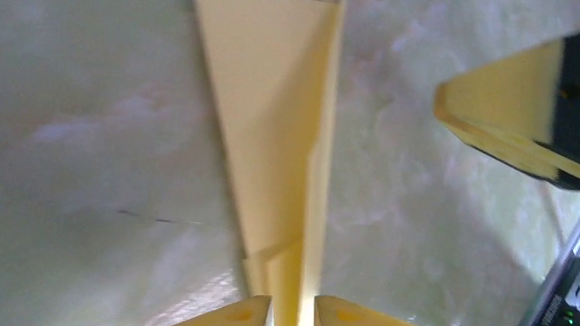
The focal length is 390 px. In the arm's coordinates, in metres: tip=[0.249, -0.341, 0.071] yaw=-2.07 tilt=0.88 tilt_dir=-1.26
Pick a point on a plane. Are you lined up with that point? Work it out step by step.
Plane: pixel (274, 121)
Where the gripper would land if lowered vertically: (192, 262)
Gap right in the picture ≈ 0.034 m
Gap up in the picture ≈ 0.056 m
Picture right, in the arm's axes = (cos(yaw), sin(yaw)) = (cos(-2.07), sin(-2.07)) = (-0.479, -0.878)
Picture up, in the arm's axes = (-sin(yaw), cos(yaw)) = (0.878, -0.479)
Move = gap right × picture right + gap up × picture up = 0.034 × (-0.479, -0.878) + 0.056 × (0.878, -0.479) = (0.033, -0.057) m
Goal = tip + move = (0.249, -0.341) + (0.033, -0.057) = (0.282, -0.398) m
Distance to move = √(0.033² + (-0.057)²) = 0.066 m
Lined up (within 0.02 m)? 0.066 ≥ 0.02, so no
